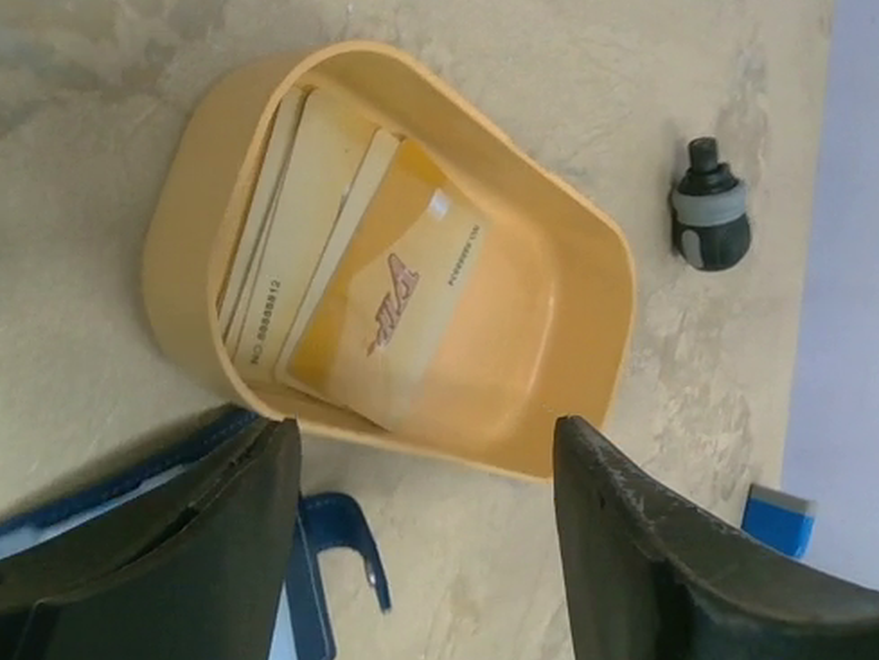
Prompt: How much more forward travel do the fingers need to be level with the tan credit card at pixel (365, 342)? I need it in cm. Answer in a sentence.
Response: Along the gripper's pointing direction, the tan credit card at pixel (365, 342) lies ahead of the fingertips by 7.9cm.

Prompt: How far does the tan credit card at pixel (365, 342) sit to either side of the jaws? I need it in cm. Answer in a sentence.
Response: The lateral move that lines the hand up with the tan credit card at pixel (365, 342) is 2.4cm left.

